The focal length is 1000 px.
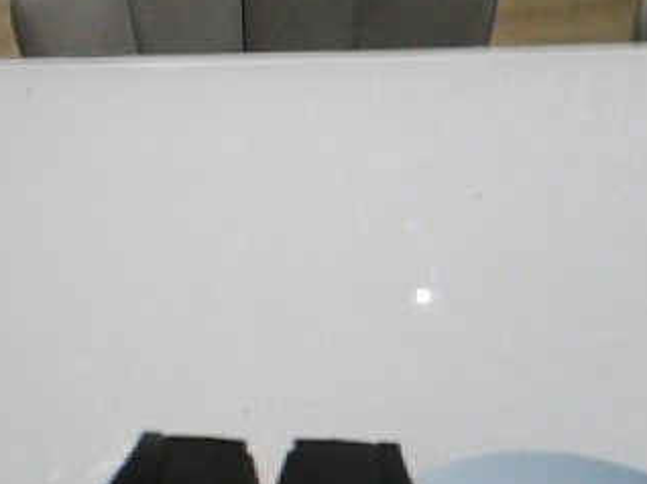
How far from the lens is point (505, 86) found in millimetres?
808

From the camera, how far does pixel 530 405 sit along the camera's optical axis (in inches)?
19.22

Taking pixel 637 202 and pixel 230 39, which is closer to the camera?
pixel 637 202

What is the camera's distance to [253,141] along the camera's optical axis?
735 millimetres

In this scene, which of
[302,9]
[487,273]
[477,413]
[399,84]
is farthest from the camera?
[302,9]

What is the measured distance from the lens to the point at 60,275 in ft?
1.923

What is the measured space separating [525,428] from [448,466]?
0.208 ft

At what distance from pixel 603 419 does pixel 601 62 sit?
0.442 meters

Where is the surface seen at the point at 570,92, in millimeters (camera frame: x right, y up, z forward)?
(191, 115, 794)

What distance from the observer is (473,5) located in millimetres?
1025

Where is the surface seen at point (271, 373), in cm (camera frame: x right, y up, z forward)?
(-2.7, -6.7, 50.9)

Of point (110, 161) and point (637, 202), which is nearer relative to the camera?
point (637, 202)

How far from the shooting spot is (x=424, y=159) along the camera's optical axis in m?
0.706

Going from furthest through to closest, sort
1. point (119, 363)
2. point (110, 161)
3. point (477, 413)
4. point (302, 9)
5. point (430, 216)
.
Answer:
point (302, 9)
point (110, 161)
point (430, 216)
point (119, 363)
point (477, 413)

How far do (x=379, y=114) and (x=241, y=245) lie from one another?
205 mm

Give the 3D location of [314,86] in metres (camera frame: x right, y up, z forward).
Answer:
(-0.008, 0.126, 0.815)

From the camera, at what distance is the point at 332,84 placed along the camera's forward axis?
0.819 m

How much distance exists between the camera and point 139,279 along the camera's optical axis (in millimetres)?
581

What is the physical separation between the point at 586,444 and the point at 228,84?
0.466 m

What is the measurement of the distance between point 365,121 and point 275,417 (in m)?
0.334

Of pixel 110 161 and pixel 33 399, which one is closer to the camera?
pixel 33 399

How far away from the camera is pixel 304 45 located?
112.0 centimetres

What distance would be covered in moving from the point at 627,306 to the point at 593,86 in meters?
0.297
